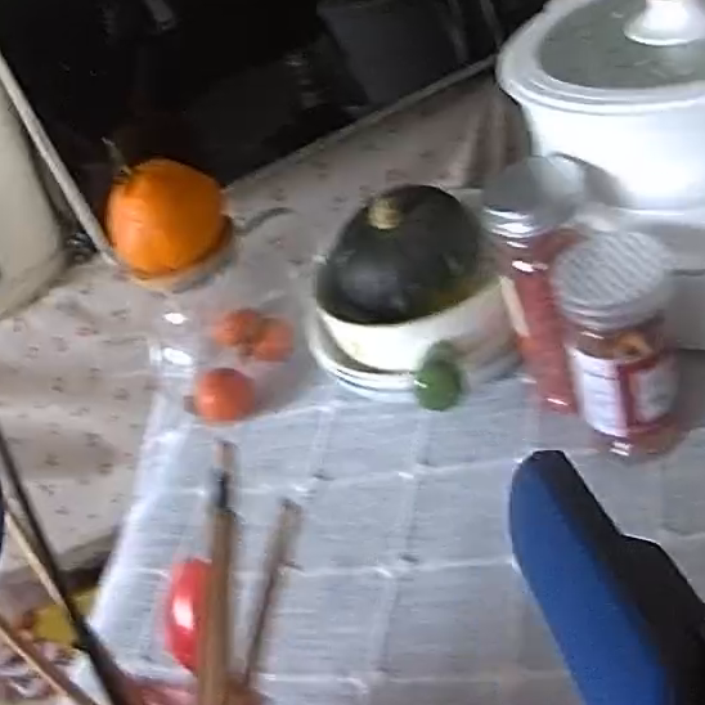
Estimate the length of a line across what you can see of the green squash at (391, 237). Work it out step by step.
Real span ~ 8.4 cm
Edge pixels: (380, 194), (413, 319)
Apparent span = sqrt((413 - 380)**2 + (319 - 194)**2) = 129 px
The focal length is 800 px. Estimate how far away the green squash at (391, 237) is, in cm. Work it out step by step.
Distance = focal length * real span / apparent span = 800 * 8.4 / 129 = 52.1 cm
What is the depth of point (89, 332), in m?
0.711
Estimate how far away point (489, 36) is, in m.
0.622
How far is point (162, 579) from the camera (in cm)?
46.6
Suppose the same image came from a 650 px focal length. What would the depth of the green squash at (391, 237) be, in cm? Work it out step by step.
Distance = focal length * real span / apparent span = 650 * 8.4 / 129 = 42.3 cm
